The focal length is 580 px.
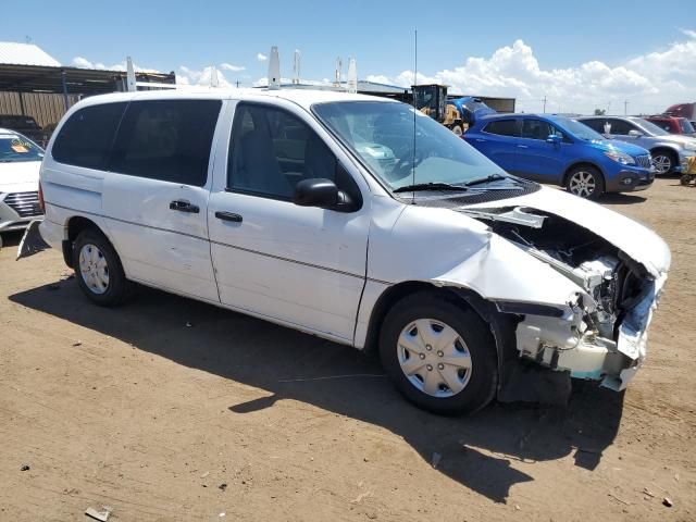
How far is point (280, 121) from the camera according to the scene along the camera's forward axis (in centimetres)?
399

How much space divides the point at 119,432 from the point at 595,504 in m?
2.60

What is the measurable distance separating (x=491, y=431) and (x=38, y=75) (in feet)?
79.0

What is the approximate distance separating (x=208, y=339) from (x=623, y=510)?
3.17 metres

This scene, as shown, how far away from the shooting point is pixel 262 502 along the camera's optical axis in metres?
2.80

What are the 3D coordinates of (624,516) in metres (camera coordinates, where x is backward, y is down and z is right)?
(-2.70, 1.18, 1.29)

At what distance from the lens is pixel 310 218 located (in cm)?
369

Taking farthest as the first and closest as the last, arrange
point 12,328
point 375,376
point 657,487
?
point 12,328
point 375,376
point 657,487

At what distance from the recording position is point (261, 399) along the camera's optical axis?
148 inches

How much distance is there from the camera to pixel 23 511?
2.76 meters

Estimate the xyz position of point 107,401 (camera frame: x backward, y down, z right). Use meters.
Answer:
(-3.75, 0.91, -1.56)

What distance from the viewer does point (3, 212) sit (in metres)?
7.75

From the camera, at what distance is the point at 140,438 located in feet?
10.9

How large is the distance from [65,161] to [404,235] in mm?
3595

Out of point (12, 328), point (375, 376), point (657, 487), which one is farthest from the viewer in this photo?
point (12, 328)

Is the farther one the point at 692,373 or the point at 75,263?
the point at 75,263

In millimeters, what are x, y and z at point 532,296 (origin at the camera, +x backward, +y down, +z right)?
(-2961, 180, 940)

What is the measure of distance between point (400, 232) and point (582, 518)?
171cm

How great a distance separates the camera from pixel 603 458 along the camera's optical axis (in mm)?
3131

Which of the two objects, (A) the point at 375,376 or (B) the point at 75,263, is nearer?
(A) the point at 375,376

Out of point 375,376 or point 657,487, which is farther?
point 375,376

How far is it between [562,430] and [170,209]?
3.12 metres

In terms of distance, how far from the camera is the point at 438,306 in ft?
10.8
